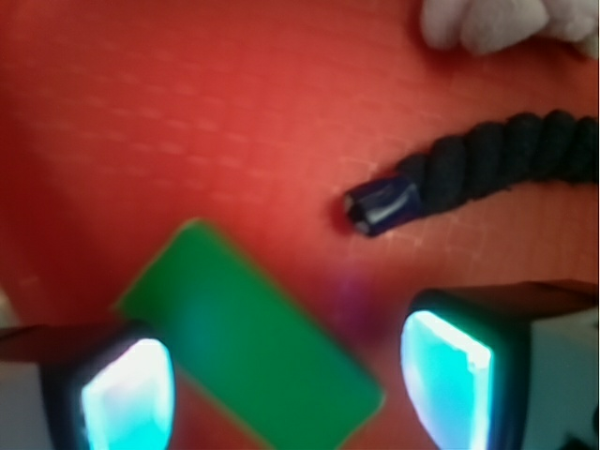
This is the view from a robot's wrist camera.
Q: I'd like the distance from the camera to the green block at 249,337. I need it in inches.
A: Roughly 3.3 inches.
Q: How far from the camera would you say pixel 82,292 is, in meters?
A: Its depth is about 0.090 meters.
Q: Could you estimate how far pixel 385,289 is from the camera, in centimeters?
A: Close to 9.4 centimeters.
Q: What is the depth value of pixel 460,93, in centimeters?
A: Estimated at 9.4 centimeters.
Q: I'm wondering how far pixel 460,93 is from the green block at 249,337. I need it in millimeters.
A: Approximately 98 millimeters.
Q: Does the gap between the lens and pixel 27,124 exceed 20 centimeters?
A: No
